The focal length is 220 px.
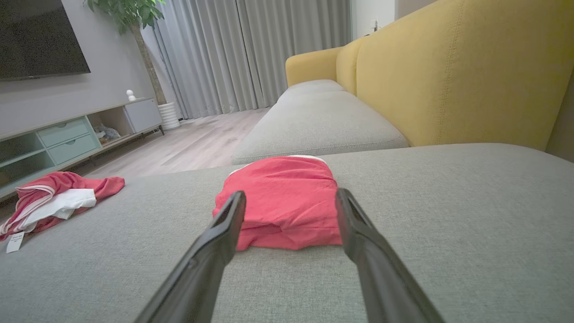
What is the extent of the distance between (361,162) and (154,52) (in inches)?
169.55

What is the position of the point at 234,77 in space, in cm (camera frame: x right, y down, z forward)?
(-88.3, -170.7, 367.1)

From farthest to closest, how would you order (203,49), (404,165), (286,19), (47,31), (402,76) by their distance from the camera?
1. (203,49)
2. (286,19)
3. (47,31)
4. (402,76)
5. (404,165)

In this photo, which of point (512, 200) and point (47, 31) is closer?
point (512, 200)

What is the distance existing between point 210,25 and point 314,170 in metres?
4.059

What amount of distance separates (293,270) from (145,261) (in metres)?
0.185

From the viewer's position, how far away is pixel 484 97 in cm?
49.5

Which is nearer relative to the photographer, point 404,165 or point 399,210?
point 399,210

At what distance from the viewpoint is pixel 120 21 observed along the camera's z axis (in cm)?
272.0

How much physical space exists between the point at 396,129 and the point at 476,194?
0.457 meters

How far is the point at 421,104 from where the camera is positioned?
59.9 cm

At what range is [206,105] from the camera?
12.856ft

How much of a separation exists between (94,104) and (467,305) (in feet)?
11.156

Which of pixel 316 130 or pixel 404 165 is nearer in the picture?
pixel 404 165

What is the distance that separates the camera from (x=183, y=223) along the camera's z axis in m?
0.319

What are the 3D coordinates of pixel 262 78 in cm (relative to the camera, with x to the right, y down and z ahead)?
(-40.9, -167.0, 364.4)

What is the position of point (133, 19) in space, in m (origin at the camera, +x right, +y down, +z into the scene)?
(-2.008, -2.100, 2.780)

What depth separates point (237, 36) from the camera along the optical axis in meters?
3.395

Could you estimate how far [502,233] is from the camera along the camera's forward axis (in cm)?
22.0

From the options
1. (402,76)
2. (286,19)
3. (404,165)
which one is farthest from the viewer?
(286,19)

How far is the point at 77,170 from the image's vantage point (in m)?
2.163

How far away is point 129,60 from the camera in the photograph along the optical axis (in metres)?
2.970

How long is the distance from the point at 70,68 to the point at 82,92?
268 mm
